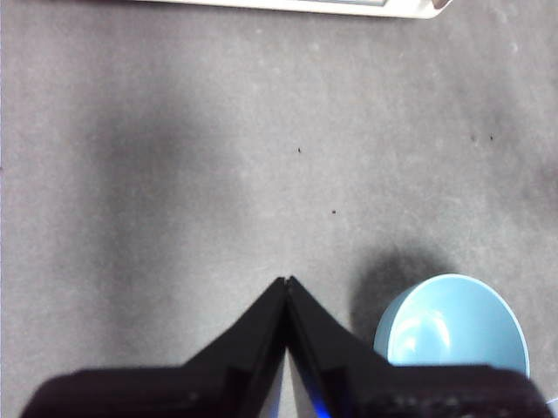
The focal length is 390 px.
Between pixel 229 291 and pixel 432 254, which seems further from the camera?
pixel 432 254

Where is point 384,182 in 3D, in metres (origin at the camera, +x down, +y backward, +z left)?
(-0.025, -0.362, -0.090)

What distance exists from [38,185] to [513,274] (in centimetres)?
41.1

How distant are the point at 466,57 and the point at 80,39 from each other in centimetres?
37.7

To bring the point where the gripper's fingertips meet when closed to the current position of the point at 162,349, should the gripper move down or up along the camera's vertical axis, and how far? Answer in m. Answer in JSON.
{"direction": "down", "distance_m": 0.066}

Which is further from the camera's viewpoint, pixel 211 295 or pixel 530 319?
pixel 530 319

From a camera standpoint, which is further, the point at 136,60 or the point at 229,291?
the point at 136,60

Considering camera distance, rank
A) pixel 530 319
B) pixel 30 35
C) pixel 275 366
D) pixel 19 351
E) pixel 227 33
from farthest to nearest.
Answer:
pixel 530 319 > pixel 227 33 > pixel 30 35 > pixel 19 351 > pixel 275 366

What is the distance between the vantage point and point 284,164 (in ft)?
1.101

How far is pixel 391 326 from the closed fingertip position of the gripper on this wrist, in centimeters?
18.0

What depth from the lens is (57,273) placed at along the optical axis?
0.264 m

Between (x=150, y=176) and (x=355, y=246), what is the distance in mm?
175

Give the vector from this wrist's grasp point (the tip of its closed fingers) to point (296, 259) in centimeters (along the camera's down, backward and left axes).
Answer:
(1.1, -19.5, -0.8)

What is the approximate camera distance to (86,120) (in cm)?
29.5

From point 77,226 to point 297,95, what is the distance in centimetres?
20.9

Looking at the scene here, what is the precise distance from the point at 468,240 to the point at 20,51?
1.328ft

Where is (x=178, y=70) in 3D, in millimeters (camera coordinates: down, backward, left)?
(-115, -327, 88)

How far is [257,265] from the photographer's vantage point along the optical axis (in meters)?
0.307

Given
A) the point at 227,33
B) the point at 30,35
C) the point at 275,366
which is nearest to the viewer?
the point at 275,366

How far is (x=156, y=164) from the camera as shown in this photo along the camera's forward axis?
0.302 m

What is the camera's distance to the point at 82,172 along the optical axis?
0.285m

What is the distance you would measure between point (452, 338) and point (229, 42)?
320 mm

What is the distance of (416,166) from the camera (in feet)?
1.237

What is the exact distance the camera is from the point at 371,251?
34.1 centimetres

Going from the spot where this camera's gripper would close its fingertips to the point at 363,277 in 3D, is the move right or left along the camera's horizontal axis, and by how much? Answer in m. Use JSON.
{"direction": "right", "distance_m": 0.064}

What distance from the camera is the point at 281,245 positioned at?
0.317m

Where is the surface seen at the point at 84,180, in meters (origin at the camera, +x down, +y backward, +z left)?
(-0.021, -0.284, 0.144)
